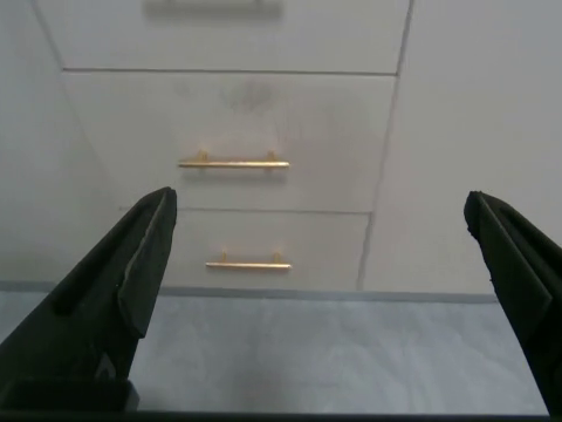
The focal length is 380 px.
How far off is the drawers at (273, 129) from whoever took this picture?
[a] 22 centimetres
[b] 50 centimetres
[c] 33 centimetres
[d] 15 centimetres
[b]
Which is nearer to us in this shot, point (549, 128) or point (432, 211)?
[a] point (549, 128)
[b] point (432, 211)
[a]
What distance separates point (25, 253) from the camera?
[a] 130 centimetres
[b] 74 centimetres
[b]
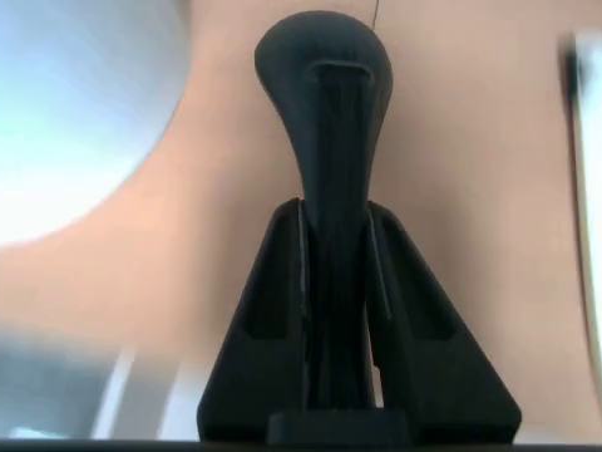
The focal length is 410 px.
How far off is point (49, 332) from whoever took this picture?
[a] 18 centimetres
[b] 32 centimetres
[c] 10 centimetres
[a]
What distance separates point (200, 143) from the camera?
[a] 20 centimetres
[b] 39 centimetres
[a]
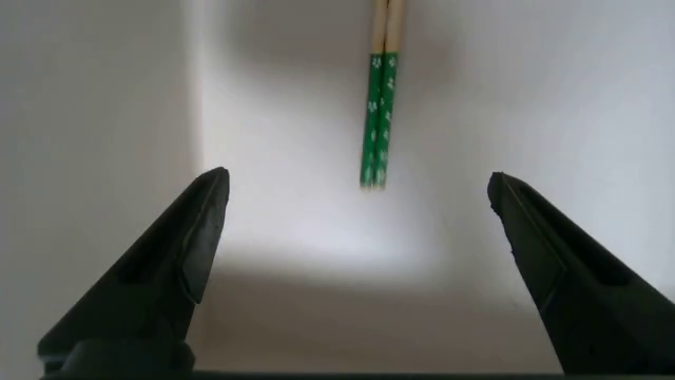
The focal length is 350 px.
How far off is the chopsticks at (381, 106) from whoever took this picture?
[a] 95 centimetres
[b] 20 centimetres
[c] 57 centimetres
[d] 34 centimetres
[b]
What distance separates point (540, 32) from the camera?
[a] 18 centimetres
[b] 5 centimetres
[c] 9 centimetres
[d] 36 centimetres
[a]
